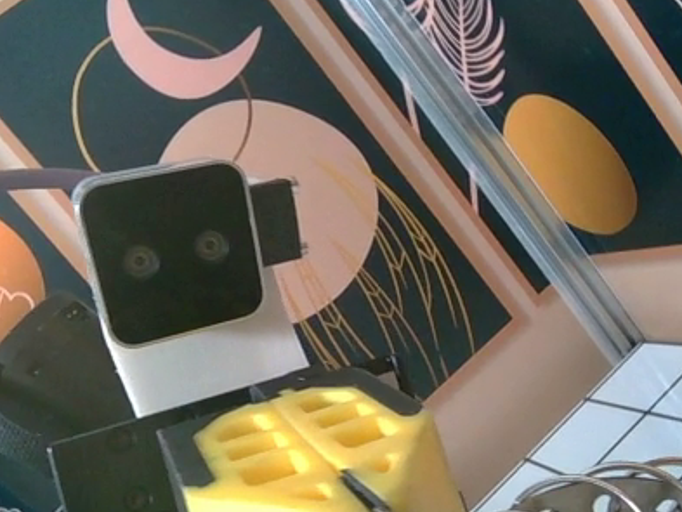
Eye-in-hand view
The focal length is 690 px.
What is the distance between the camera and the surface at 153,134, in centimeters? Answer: 74 cm
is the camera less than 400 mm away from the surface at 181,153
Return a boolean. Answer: false
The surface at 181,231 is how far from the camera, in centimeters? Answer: 17 cm
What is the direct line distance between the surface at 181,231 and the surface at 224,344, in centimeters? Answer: 3 cm
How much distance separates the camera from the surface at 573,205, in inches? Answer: 31 in
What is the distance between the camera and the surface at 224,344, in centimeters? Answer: 18 cm
